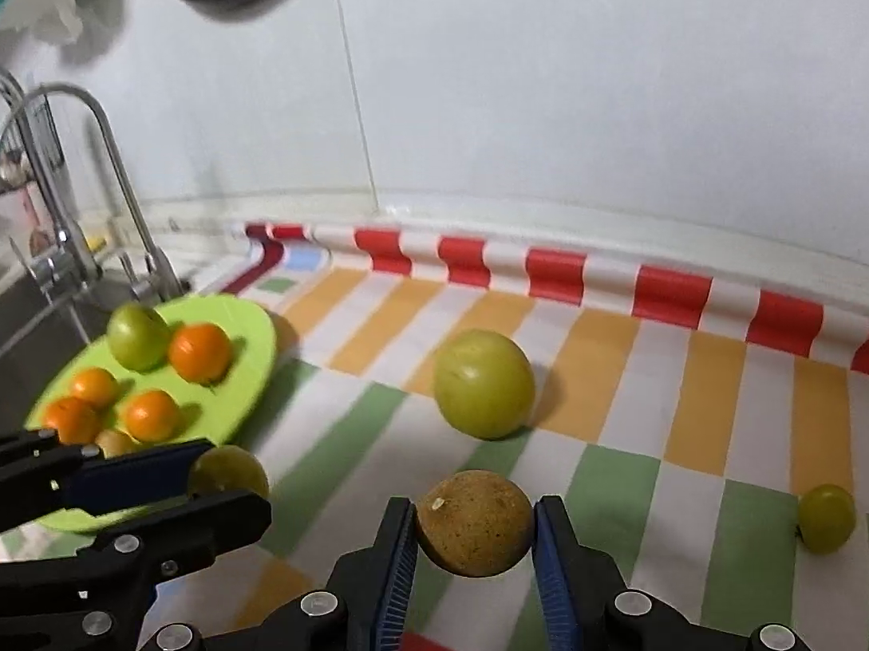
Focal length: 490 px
Moving straight at a fixed speed, which of the tiny green-yellow fruit at (x=827, y=511) or the brown speckled fruit at (x=473, y=522) would take the camera fewer seconds to touch?
Answer:
the brown speckled fruit
If you nudge a selection box from the large green fruit at (x=482, y=385) to the tiny green-yellow fruit at (x=827, y=511) on this image using arrow keys, do you press right or left?
Answer:
right
Suppose a radar at the camera lens pinged once. Would the echo off the brown speckled fruit at (x=473, y=522) arrive after the echo off the large green fruit at (x=482, y=385)?
Answer:
no
If the arm picks up objects in order from the left of the image to the right, which does it grab first, the brown speckled fruit at (x=473, y=522) or the tiny green-yellow fruit at (x=827, y=511)?
Answer:
the brown speckled fruit
Suppose the robot's fingers can barely span the brown speckled fruit at (x=473, y=522). Would they span the large green fruit at (x=482, y=385)?
Answer:
no
